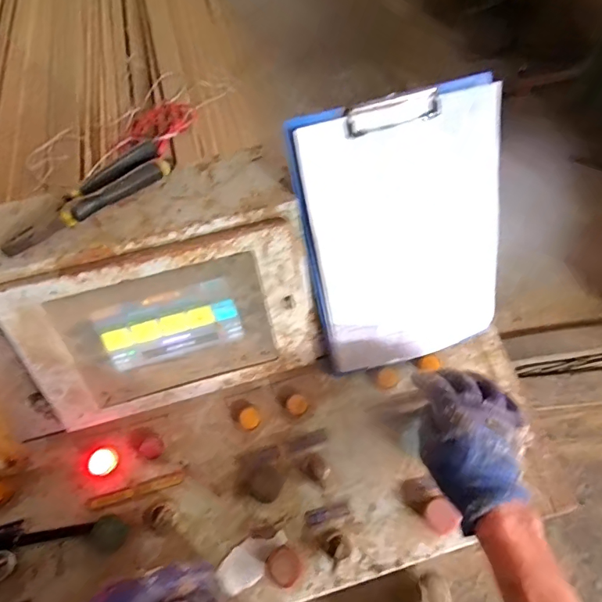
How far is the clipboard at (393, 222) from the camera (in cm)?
49.7
